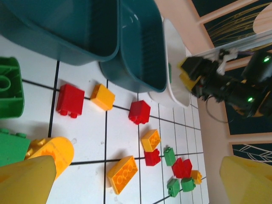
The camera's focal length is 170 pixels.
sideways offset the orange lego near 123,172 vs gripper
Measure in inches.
0.9 inches to the left
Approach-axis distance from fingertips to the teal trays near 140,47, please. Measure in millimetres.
Around 388 millimetres
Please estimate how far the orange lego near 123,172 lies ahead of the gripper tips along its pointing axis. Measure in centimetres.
Around 13.5 centimetres
